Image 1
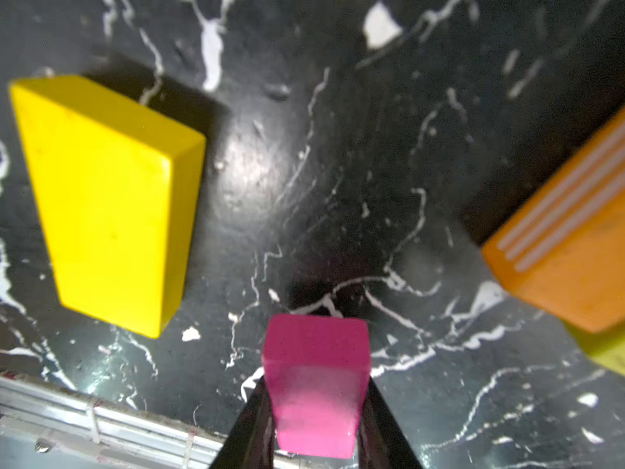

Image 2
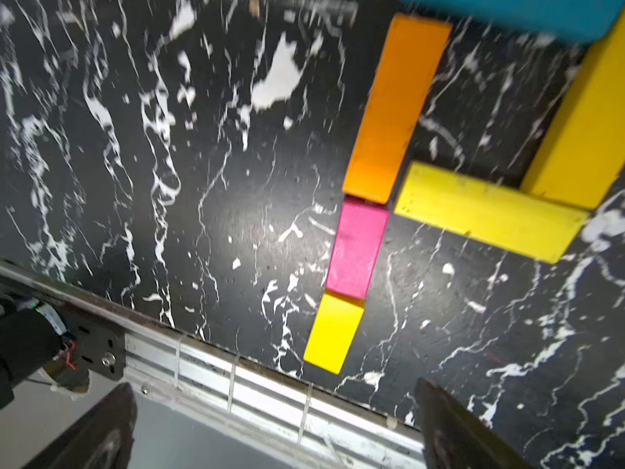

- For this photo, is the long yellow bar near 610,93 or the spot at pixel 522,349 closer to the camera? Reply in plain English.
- The long yellow bar near 610,93 is nearer.
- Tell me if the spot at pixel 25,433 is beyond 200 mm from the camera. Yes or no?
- Yes.
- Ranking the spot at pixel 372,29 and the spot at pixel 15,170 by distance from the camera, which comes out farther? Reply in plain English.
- It's the spot at pixel 15,170.
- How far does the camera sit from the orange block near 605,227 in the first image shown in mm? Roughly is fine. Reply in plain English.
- Depth: 46 mm.
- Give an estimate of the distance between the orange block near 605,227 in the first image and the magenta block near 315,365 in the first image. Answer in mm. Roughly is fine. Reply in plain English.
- The distance is about 66 mm.
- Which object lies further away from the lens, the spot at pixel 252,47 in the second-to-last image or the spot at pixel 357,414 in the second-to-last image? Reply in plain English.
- My answer is the spot at pixel 357,414 in the second-to-last image.
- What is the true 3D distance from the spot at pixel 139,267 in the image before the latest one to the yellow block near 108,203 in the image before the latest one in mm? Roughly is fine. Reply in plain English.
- The distance is about 17 mm.
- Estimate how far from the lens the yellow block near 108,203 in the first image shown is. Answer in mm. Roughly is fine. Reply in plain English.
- About 58 mm from the camera.
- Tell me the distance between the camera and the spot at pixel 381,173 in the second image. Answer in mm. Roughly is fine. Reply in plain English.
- 177 mm from the camera.
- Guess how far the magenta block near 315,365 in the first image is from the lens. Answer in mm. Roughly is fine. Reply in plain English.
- 68 mm.
